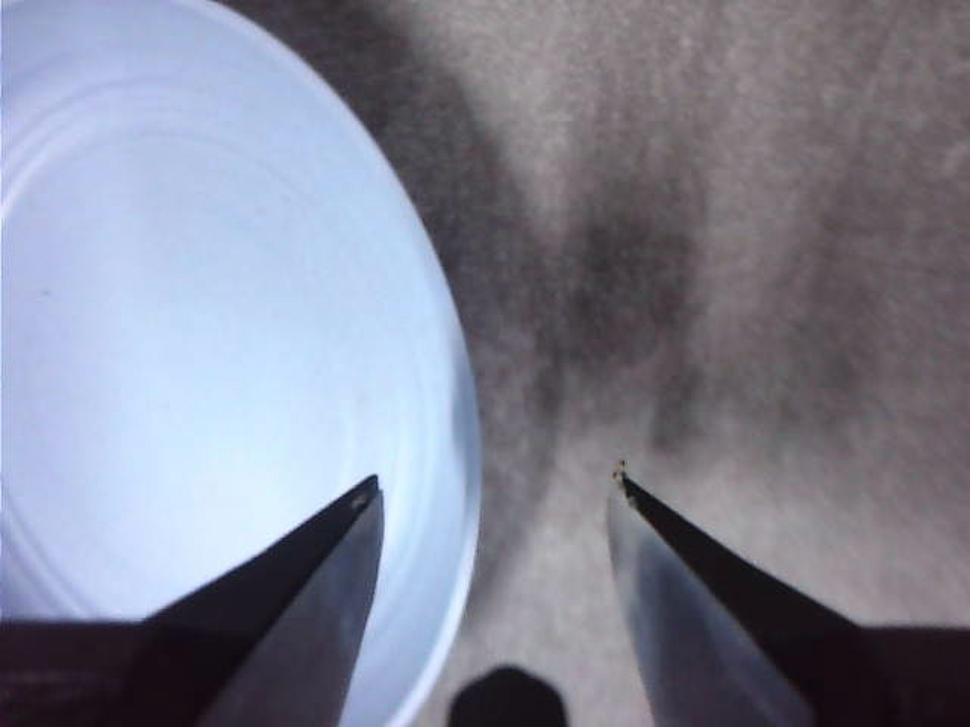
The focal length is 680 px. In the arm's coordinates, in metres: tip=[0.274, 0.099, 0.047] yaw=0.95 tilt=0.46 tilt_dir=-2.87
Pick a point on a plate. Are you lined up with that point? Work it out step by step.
Plate: pixel (234, 341)
Spot straight below the gripper: (554, 480)
Error right in the image ≈ -0.082 m
Error up in the image ≈ 0.029 m
Image right, in the arm's axes = (cos(yaw), sin(yaw)) = (cos(0.95), sin(0.95)) = (0.582, 0.813)
Image up, in the arm's axes = (-sin(yaw), cos(yaw)) = (-0.813, 0.582)
Move = error right * image right + error up * image up = -0.082 * (0.582, 0.813) + 0.029 * (-0.813, 0.582) = (-0.071, -0.050) m
Goal = tip + move = (0.274, 0.099) + (-0.071, -0.050) = (0.203, 0.049) m
Distance to move = sqrt((-0.071)^2 + (-0.050)^2) = 0.087 m
Lined up (within 0.02 m)? 0.087 >= 0.02, so no
